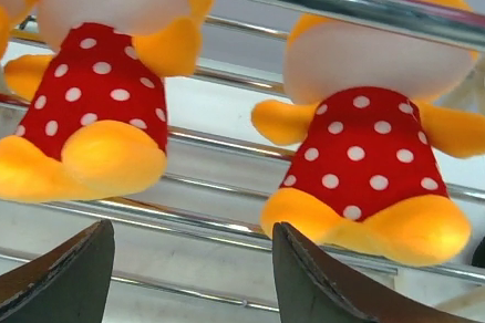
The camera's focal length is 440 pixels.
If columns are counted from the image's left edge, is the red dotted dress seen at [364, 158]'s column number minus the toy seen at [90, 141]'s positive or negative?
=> positive
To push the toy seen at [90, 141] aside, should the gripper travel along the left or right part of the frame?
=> left
